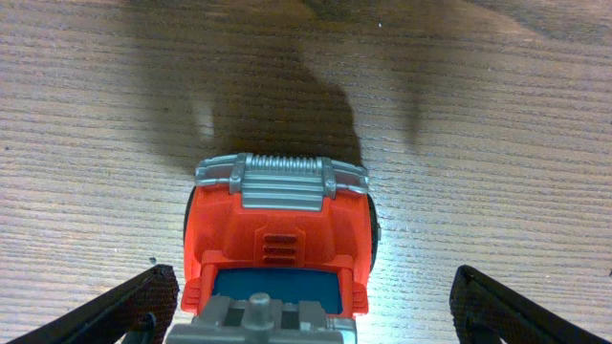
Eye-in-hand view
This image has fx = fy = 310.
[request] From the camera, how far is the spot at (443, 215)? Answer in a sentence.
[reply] The camera is 13.3 centimetres from the spot at (443, 215).
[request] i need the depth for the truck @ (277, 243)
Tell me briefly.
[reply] Roughly 8.9 centimetres.
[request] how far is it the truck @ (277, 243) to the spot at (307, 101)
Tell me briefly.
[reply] Best guess: 5.1 centimetres.
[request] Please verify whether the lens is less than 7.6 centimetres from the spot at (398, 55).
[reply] Nope
